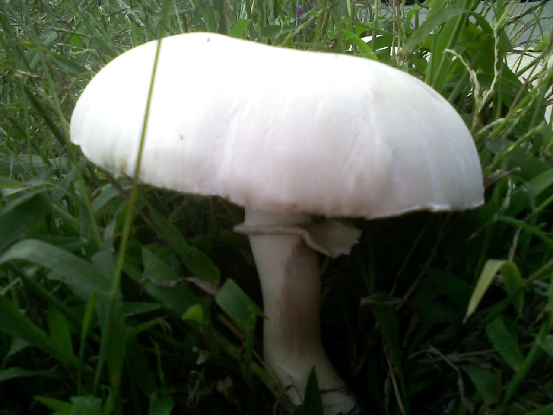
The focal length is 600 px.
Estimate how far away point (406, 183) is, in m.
0.175
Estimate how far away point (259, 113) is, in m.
0.173
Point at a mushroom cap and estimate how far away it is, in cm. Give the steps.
Location: (278, 129)
Edges: (79, 99), (477, 160)
Span in pixels = √((477 − 79)² + (160 − 99)²) = 403 px
True span ≈ 11.8 cm
Depth = focal length × true span ÷ span in pixels = 600 × 11.8 ÷ 403 = 17.6 cm
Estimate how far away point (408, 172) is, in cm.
17.5
